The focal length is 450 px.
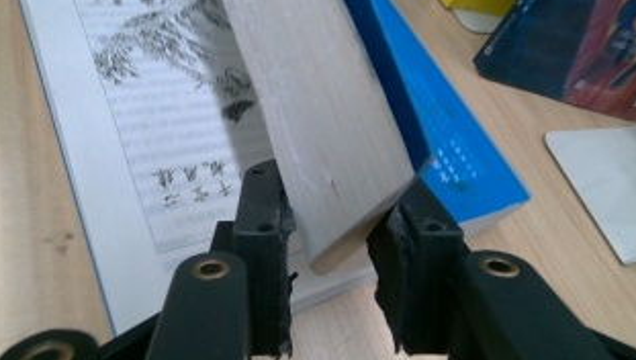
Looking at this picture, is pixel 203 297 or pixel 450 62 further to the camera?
pixel 450 62

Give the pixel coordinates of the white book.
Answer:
[133, 52]

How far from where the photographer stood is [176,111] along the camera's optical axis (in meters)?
0.17

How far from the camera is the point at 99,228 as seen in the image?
13.6 centimetres

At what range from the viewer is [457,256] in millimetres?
77

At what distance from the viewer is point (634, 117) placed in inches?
12.88

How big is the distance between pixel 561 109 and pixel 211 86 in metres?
0.24

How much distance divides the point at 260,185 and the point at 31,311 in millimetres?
87

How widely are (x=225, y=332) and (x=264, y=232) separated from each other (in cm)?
2.2

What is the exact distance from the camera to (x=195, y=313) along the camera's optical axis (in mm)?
60

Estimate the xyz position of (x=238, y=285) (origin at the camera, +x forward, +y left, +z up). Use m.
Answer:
(0.066, 0.012, -0.016)

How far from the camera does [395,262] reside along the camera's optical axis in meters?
0.08

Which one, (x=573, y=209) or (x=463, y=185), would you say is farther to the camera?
(x=573, y=209)

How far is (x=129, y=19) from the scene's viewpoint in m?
0.18

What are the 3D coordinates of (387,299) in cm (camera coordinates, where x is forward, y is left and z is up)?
(8.8, -1.3, -2.3)

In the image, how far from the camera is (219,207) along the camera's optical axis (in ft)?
0.49

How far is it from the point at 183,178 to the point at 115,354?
0.10 metres

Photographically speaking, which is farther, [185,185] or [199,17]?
[199,17]
